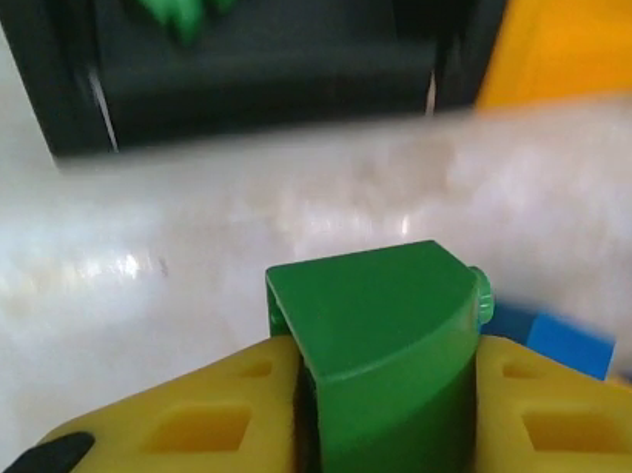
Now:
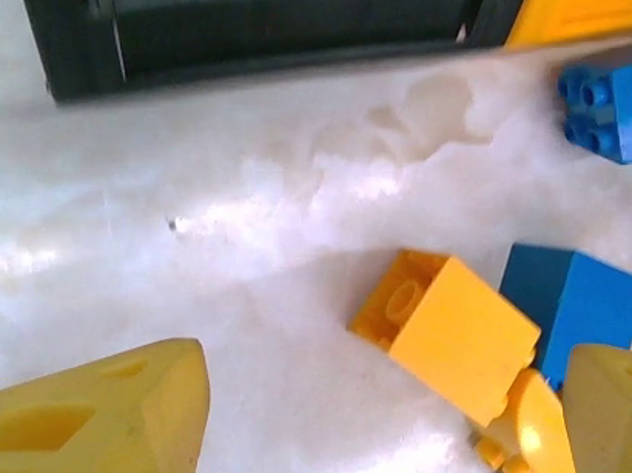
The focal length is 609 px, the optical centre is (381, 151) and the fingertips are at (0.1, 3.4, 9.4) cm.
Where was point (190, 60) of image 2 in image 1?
[170, 122]
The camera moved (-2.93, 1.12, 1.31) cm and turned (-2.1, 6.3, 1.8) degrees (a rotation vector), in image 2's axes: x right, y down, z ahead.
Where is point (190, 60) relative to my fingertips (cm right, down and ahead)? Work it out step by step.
In image 1: (170, 122)
Lens distortion: small
Without the rotation = (170, 122) rotated by (2.1, -6.3, -1.8) degrees = (90, 106)
Shift in x = 90 − 190 = -100 px
Pixels from centre = 90 − 381 = -291 px
Depth = (focal length × move right − pixels from centre × move ahead) / shift = (609 × (-2.93) − (-291) × 1.31) / (-100) = (-1784.37 − (-381.21)) / (-100) = -1403.16 / (-100) = 14.0 cm
Right of the camera = (x − centre x) × depth / focal length = (190 − 381) × 14.0 / 609 = -4.4 cm
Down from the camera = (y − centre y) × depth / focal length = (60 − 151) × 14.0 / 609 = -2.1 cm
From the fingertips = (right, down, depth) − fingertips = (-4.4, -2.1, 14.0) − (0.1, 3.4, 9.4) = (-4.5, -5.5, 4.6) cm
Between the fingers? no
